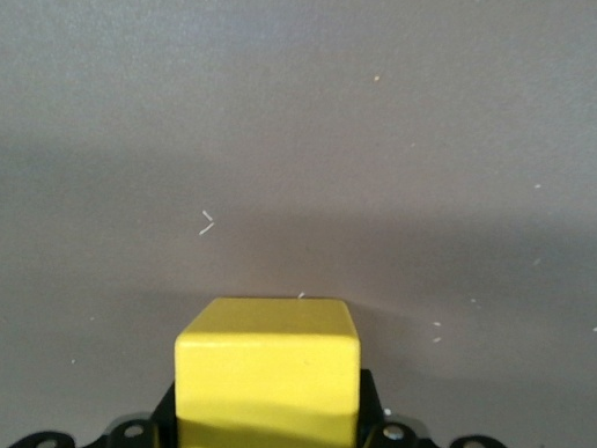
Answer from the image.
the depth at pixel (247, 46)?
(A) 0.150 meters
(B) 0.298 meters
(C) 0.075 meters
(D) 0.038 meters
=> A
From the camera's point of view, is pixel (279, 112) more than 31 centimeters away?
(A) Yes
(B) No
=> B
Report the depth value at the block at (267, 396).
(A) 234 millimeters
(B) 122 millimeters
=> B
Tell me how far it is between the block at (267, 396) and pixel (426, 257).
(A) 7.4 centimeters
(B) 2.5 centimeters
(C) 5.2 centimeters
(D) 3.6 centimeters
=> A
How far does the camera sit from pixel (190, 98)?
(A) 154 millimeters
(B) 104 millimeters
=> A
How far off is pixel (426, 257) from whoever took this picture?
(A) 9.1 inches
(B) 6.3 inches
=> B
